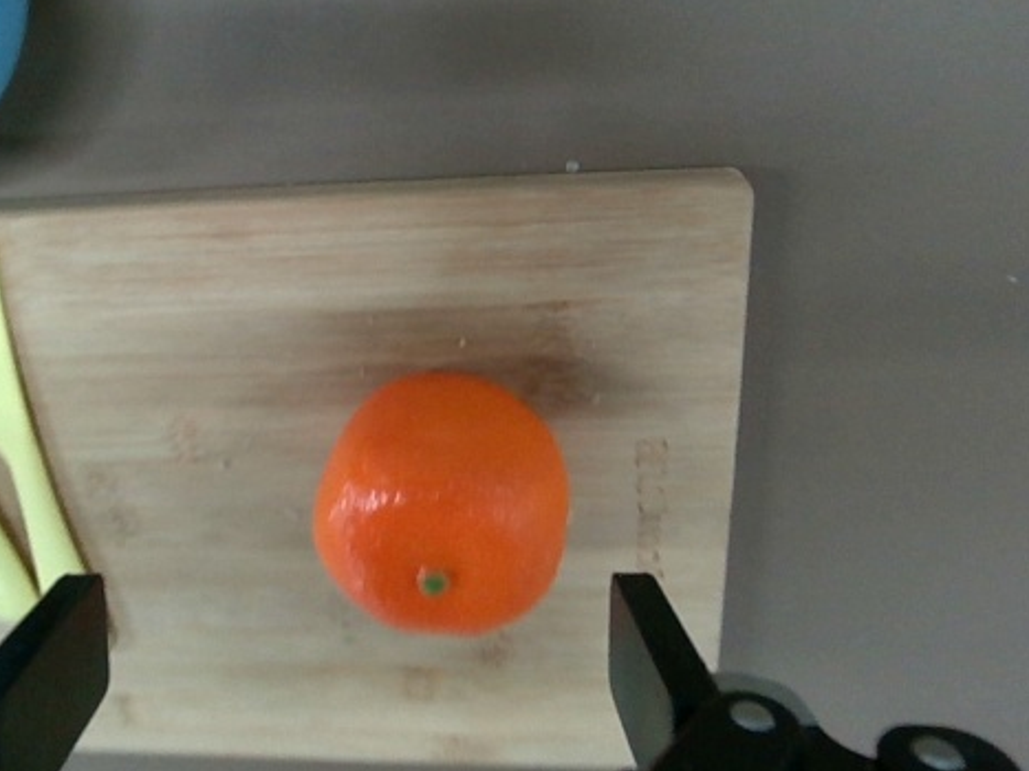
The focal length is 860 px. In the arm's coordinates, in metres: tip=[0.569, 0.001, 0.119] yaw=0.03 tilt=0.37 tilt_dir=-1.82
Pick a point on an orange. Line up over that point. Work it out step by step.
Orange: pixel (443, 490)
Spot straight below the gripper: (416, 323)
Error right in the picture ≈ 0.012 m
Error up in the picture ≈ -0.019 m
Picture right, in the arm's axes = (cos(yaw), sin(yaw)) = (cos(0.03), sin(0.03)) = (1.000, 0.030)
Picture up, in the arm's axes = (-sin(yaw), cos(yaw)) = (-0.030, 1.000)
Move = error right · picture right + error up · picture up = 0.012 · (1.000, 0.030) + (-0.019) · (-0.030, 1.000) = (0.013, -0.019) m
Goal = tip + move = (0.569, 0.001) + (0.013, -0.019) = (0.582, -0.018) m
Distance to move = √(0.013² + (-0.019)²) = 0.023 m
Lined up before moving (within 0.02 m)? 0.023 ≥ 0.02, so no
